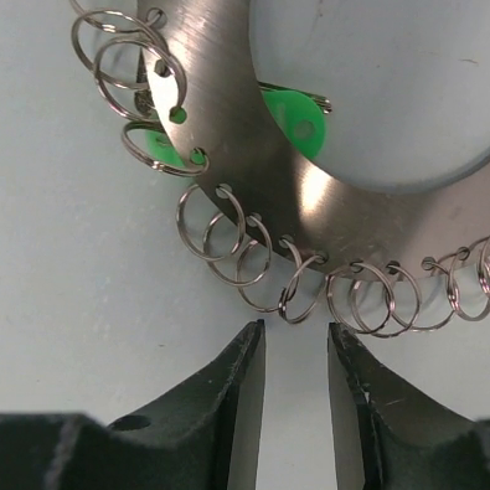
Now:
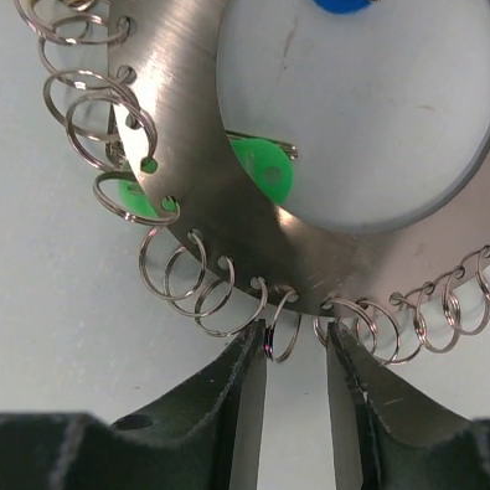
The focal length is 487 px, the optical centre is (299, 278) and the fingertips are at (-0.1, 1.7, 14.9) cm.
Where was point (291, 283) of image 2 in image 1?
[321, 243]
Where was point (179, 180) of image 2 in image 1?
[208, 132]
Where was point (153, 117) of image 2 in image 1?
[183, 64]
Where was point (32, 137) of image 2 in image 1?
[61, 84]
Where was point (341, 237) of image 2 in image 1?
[374, 197]
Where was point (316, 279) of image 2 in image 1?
[347, 240]
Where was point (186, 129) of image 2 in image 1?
[217, 79]
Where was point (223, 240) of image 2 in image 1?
[252, 196]
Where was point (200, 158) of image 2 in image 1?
[231, 109]
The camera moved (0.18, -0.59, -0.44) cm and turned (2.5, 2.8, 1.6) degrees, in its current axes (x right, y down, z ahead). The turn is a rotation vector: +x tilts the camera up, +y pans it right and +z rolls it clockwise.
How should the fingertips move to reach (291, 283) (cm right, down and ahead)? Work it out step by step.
In image 1: (321, 243)
Lens distortion: small
Corrected for the turn = (321, 243) rotated by (-2.5, -2.8, -1.6) degrees = (296, 264)
Parallax in y = 264 - 283 = -19 px
Pixels from centre = 264 - 278 = -14 px
Depth = (focal length × move down - pixels from centre × move ahead) / parallax = (487 × (-0.59) - (-14) × (-0.44)) / (-19) = (-287.33 - 6.16) / (-19) = -293.49 / (-19) = 15.4 cm
Right of the camera = (x - centre x) × depth / focal length = (291 - 299) × 15.4 / 487 = -0.3 cm
Down from the camera = (y - centre y) × depth / focal length = (283 - 278) × 15.4 / 487 = 0.2 cm
From the fingertips = (right, down, depth) - fingertips = (-0.3, 0.2, 15.4) - (-0.1, 1.7, 14.9) = (-0.2, -1.5, 0.5) cm
Between the fingers? maybe
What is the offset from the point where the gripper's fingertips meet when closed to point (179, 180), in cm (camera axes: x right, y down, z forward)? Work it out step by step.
In image 1: (208, 132)
Lens distortion: small
Corrected for the turn = (208, 132) rotated by (-2.5, -2.8, -1.6) degrees = (181, 156)
Parallax in y = 156 - 180 = -24 px
Pixels from centre = 156 - 278 = -122 px
Depth = (focal length × move down - pixels from centre × move ahead) / parallax = (487 × (-0.59) - (-122) × (-0.44)) / (-24) = (-287.33 - 53.68) / (-24) = -341.01 / (-24) = 14.2 cm
Right of the camera = (x - centre x) × depth / focal length = (179 - 299) × 14.2 / 487 = -3.5 cm
Down from the camera = (y - centre y) × depth / focal length = (180 - 278) × 14.2 / 487 = -2.9 cm
From the fingertips = (right, down, depth) - fingertips = (-3.5, -2.9, 14.2) - (-0.1, 1.7, 14.9) = (-3.4, -4.6, -0.7) cm
Between the fingers? no
